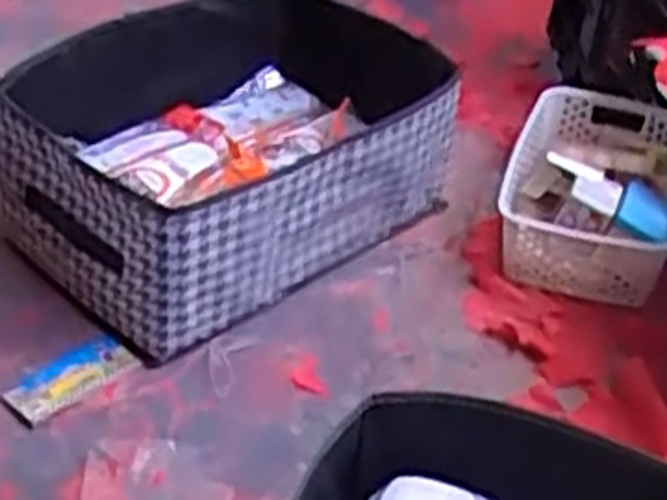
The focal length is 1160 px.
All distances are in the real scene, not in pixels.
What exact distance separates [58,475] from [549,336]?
20.80 inches

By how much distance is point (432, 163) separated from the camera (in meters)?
1.297

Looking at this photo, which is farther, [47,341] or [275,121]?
[275,121]

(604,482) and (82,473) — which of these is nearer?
(604,482)

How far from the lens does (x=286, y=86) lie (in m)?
1.452

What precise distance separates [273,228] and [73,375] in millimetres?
239

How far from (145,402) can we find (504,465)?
38.7 centimetres

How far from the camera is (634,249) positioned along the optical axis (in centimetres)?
121.4

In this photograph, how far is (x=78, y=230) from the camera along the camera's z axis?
1.150m

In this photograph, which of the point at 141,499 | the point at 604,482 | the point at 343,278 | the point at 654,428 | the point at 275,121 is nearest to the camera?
the point at 604,482

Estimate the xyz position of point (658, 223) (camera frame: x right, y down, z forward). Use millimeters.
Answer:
(352, -29, 1246)

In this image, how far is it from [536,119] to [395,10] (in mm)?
537

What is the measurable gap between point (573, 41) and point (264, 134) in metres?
0.438

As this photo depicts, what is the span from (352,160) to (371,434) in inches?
13.91

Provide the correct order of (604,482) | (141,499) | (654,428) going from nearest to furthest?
(604,482) → (141,499) → (654,428)

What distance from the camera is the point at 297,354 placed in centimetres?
115.4

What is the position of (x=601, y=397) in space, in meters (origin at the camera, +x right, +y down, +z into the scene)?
(0.266, 0.146, 1.150)

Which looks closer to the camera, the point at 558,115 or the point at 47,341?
the point at 47,341

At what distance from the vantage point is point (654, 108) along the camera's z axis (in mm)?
1374

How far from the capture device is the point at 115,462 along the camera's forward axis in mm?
1025

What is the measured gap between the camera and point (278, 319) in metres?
1.193

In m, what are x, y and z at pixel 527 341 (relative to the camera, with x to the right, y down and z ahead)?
(0.204, 0.097, 1.222)

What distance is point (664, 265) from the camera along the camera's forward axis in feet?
4.005
